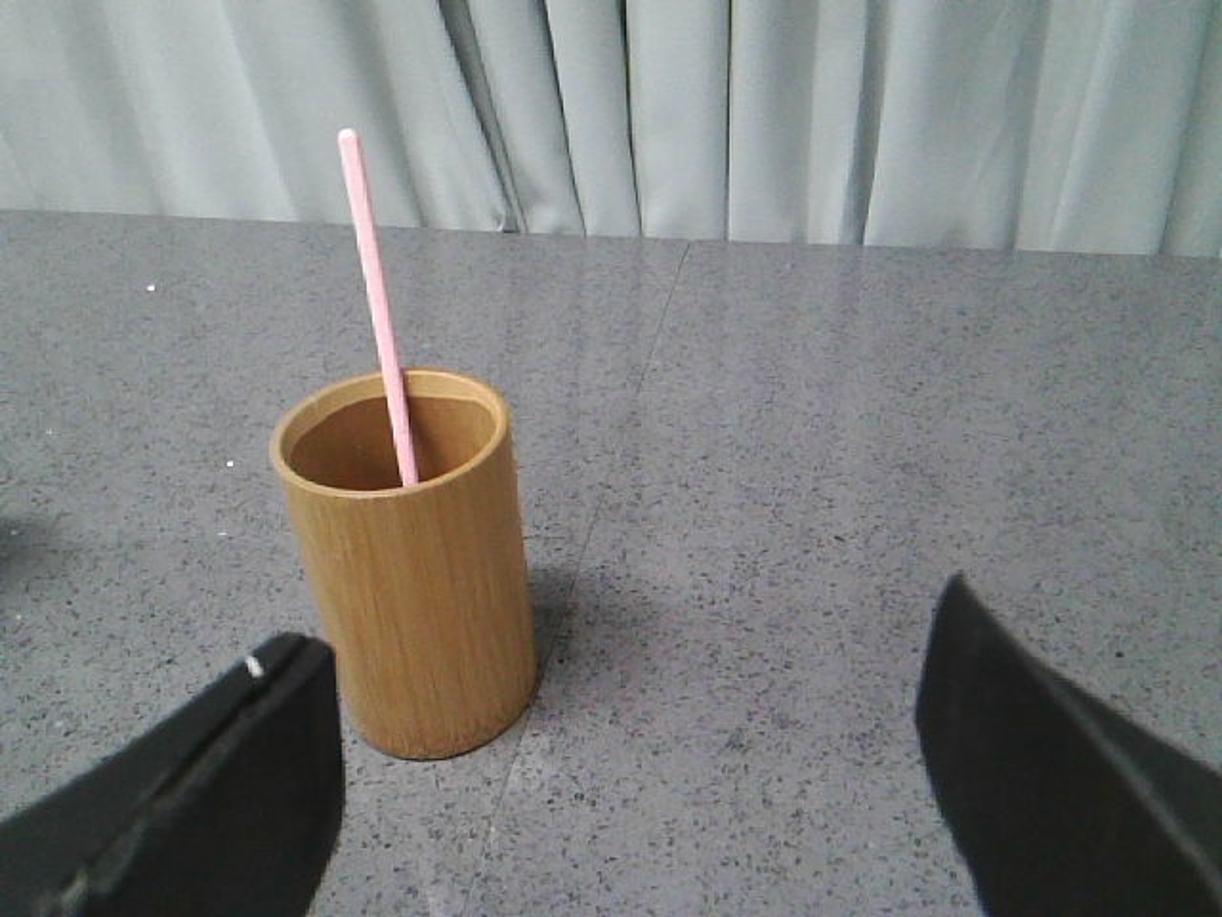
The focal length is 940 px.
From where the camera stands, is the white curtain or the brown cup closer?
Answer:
The brown cup.
